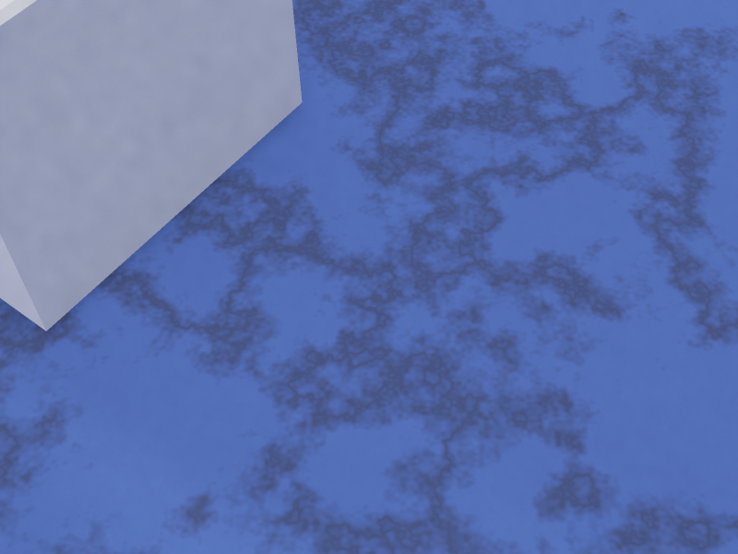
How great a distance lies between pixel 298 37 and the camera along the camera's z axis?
1.298 ft

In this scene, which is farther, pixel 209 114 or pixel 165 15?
pixel 209 114

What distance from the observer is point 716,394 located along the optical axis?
29.8cm

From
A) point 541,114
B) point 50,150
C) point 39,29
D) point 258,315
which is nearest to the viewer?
point 39,29

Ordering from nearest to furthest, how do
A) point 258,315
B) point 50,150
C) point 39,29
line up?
point 39,29
point 50,150
point 258,315

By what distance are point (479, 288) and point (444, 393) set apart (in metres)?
0.039

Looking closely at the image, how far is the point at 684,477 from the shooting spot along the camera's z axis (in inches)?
11.15

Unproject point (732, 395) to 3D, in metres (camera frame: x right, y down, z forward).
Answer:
(0.104, 0.034, 0.298)

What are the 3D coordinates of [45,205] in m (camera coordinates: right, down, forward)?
(-0.089, -0.020, 0.287)

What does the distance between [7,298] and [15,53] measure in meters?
0.092

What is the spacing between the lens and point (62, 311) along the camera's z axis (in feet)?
1.036

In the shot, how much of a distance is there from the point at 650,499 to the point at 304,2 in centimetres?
23.3

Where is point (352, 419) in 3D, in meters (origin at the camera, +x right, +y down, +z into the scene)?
(-0.005, 0.040, 0.296)

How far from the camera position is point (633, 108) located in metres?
0.369

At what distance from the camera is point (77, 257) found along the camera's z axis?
309mm

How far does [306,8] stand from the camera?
40.6 centimetres

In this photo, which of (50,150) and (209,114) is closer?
(50,150)

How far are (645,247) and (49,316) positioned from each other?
185 mm

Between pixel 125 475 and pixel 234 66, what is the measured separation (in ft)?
0.425

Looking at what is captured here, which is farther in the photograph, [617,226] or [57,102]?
[617,226]

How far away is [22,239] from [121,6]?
0.069m

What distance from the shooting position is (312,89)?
1.241 feet

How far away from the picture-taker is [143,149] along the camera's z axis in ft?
1.017
